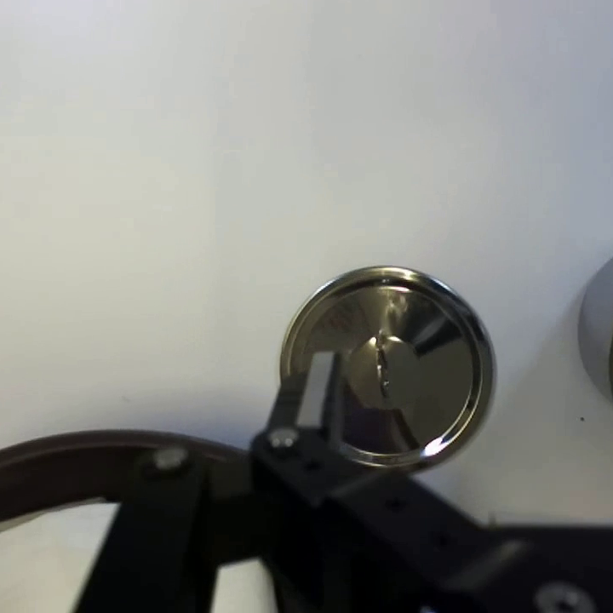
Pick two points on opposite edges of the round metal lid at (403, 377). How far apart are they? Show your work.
Physical size ≈ 9.9 cm
Edges: (329, 283), (458, 447)
Apparent size = √((458 - 329)² + (447 - 283)²) = 209 px
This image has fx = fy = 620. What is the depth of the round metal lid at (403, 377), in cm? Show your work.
Depth = focal length · physical size / apparent size = 620 · 9.9 / 209 = 29.4 cm
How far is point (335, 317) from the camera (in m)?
0.296
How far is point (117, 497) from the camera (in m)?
0.307
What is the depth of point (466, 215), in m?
0.286
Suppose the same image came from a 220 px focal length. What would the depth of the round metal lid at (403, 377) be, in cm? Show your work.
Depth = focal length · physical size / apparent size = 220 · 9.9 / 209 = 10.4 cm
